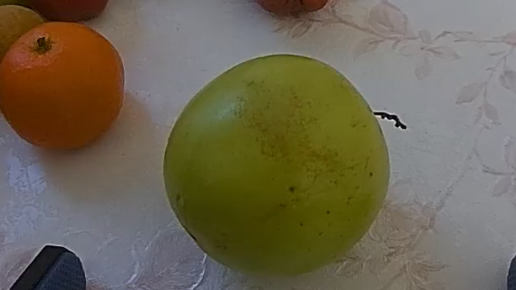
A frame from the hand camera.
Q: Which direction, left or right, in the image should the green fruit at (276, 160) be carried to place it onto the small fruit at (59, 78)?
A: left
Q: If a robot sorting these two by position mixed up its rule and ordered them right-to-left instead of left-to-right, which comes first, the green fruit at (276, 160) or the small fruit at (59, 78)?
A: the green fruit
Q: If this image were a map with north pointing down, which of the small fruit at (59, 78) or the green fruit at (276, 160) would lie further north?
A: the green fruit
